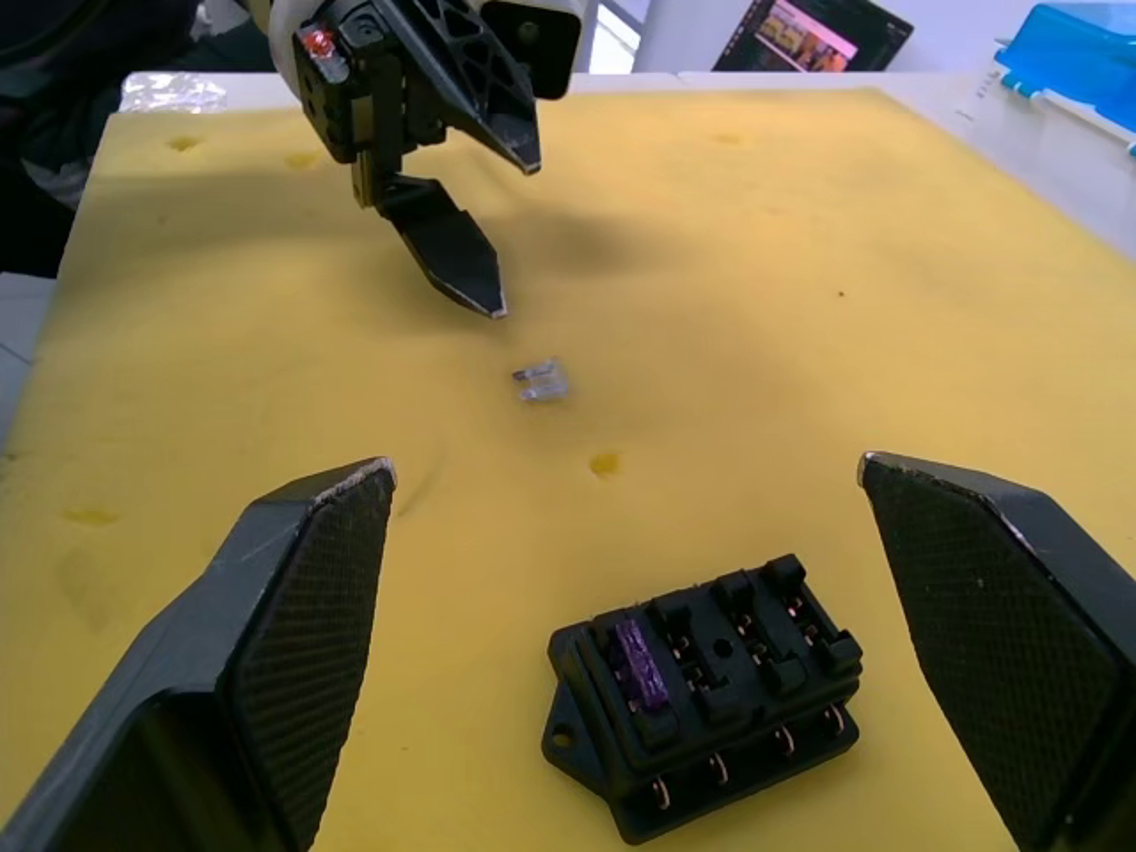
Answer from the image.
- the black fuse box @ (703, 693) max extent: 7.8 centimetres
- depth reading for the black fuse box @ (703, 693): 15.4 centimetres
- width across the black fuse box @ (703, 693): 5.0 centimetres
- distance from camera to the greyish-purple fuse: 15.3 centimetres
